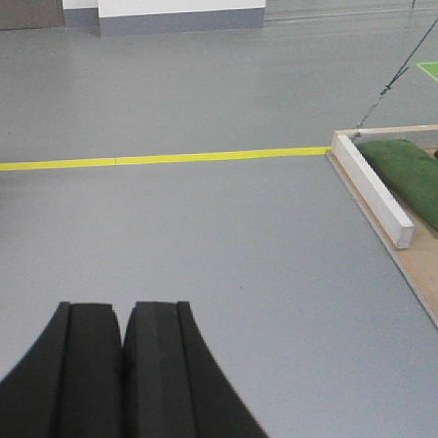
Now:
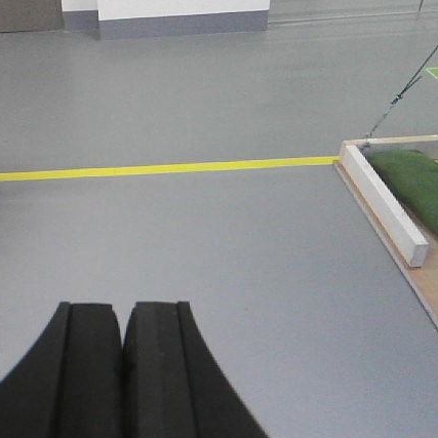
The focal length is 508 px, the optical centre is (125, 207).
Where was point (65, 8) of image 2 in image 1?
[65, 6]
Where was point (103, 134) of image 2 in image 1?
[103, 127]
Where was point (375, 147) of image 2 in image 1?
[366, 137]
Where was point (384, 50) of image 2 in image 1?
[377, 46]
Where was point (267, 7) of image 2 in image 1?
[263, 5]
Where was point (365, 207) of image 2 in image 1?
[356, 194]
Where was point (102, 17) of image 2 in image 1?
[102, 15]
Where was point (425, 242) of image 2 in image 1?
[411, 224]
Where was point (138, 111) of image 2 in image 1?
[138, 104]
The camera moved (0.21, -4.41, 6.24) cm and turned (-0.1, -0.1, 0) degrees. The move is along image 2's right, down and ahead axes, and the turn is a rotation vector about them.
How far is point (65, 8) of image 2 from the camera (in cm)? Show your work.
Match in image 1: (65, 6)
Lens distortion: small
Without the rotation = (65, 6) rotated by (0.1, 0.1, 0) degrees = (66, 5)
Disparity in y = 5 - 8 = -3 px, too small to triangulate
Depth by eye ≈ 315.4 cm
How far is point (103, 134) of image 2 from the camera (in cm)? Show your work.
Match in image 1: (103, 127)
Lens distortion: small
Without the rotation = (103, 127) rotated by (0.1, 0.1, 0) degrees = (104, 126)
Disparity in y = 126 - 134 = -8 px, too small to triangulate
Depth by eye ≈ 206.7 cm
